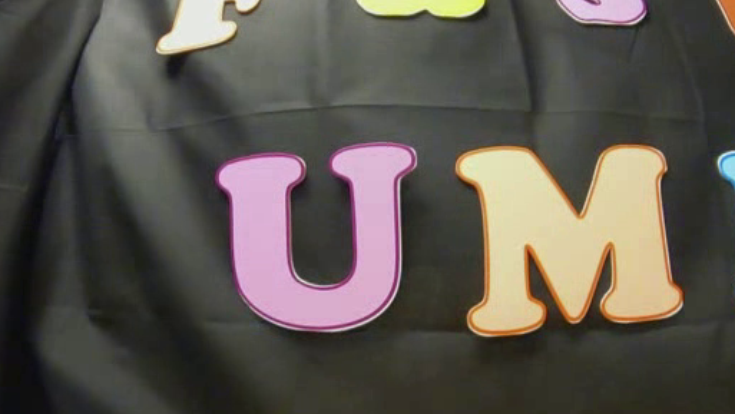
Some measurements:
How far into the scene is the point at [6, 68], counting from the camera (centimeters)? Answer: 60.2 centimetres
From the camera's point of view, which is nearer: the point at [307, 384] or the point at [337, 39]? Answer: the point at [307, 384]
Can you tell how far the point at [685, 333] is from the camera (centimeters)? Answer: 55.0 centimetres
